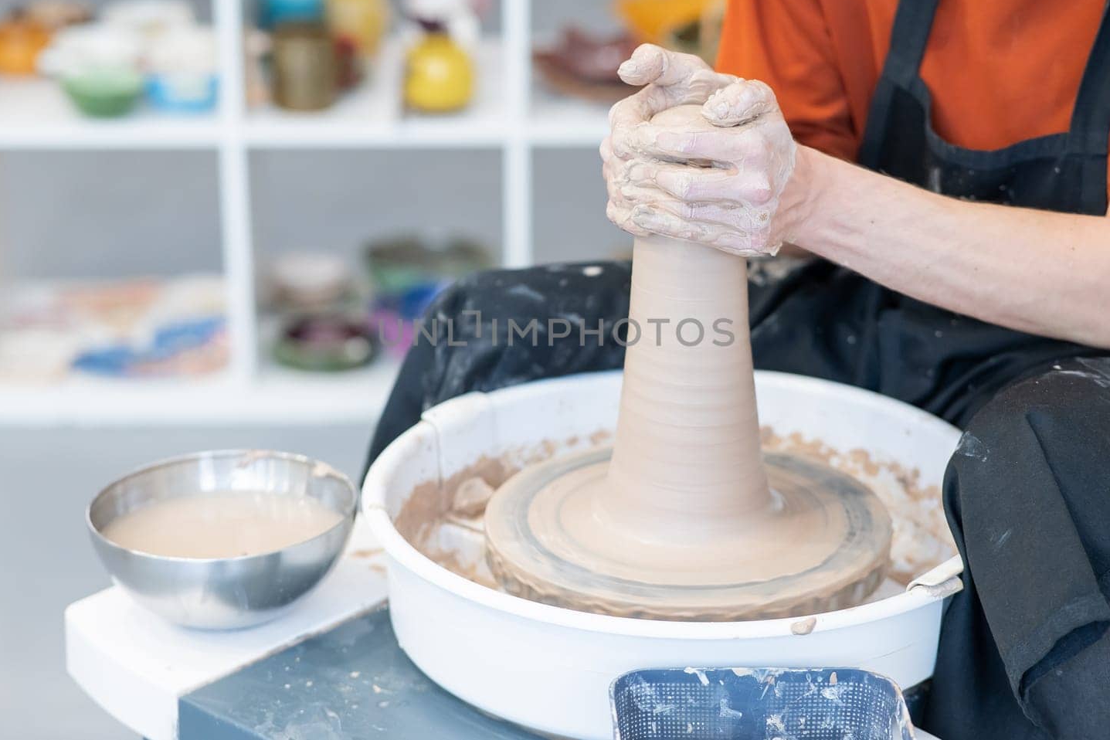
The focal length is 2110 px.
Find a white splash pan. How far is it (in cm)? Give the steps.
Position in the image: (603, 649)
Edge pixels: (391, 579), (955, 560)
Span in pixels = sqrt((955 - 391)^2 + (579 - 560)^2) = 564 px
Physical span ≈ 41.1 cm
Distance from the camera = focal length * physical span / span in pixels = 2110 * 41.1 / 564 = 153.8 cm
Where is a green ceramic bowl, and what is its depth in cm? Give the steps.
Position in the image: (104, 90)
Edge pixels: (65, 92), (141, 90)
Span in pixels = sqrt((141 - 65)^2 + (92 - 90)^2) = 76 px
Physical span ≈ 9.8 cm
Distance from the camera = focal length * physical span / span in pixels = 2110 * 9.8 / 76 = 272.1 cm
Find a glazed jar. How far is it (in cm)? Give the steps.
Position in the image: (438, 73)
Edge pixels: (438, 24), (438, 111)
Span in pixels = 111 - 24 = 87 px
Physical span ≈ 11.5 cm
Distance from the camera = focal length * physical span / span in pixels = 2110 * 11.5 / 87 = 278.9 cm
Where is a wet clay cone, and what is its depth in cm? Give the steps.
Position in the image: (689, 480)
Edge pixels: (652, 236), (707, 618)
Span in pixels = sqrt((707 - 652)^2 + (618 - 236)^2) = 386 px
Physical span ≈ 29.7 cm
Distance from the camera = focal length * physical span / span in pixels = 2110 * 29.7 / 386 = 162.3 cm
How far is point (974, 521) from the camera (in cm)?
152.2
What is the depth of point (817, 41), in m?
1.879
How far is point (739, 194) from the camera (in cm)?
156.1
